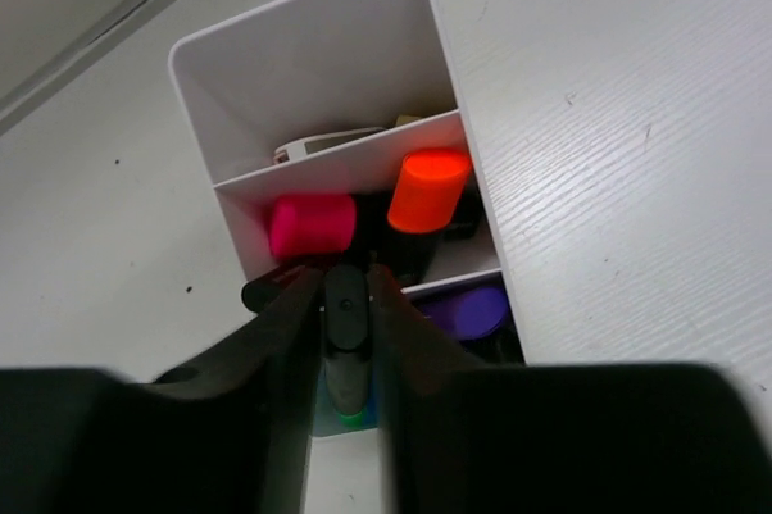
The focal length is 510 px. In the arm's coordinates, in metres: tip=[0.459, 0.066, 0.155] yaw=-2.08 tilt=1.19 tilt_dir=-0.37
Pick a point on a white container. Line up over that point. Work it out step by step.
White container: pixel (345, 54)
Going straight down, the gripper lands at: (346, 278)
Offset right in the image ≈ -0.009 m
Offset up in the image ≈ 0.091 m
Image right, in the arm's axes = (cos(yaw), sin(yaw)) = (cos(-2.08), sin(-2.08)) = (-0.487, -0.873)
Image up, in the arm's axes = (-sin(yaw), cos(yaw)) = (0.873, -0.487)
Move = offset right * image right + offset up * image up = -0.009 * (-0.487, -0.873) + 0.091 * (0.873, -0.487) = (0.084, -0.036) m
Goal = tip + move = (0.459, 0.066) + (0.084, -0.036) = (0.543, 0.030) m
Length of the move = sqrt(0.084^2 + (-0.036)^2) = 0.091 m
Lined up before the move (within 0.02 m)? 0.091 >= 0.02, so no
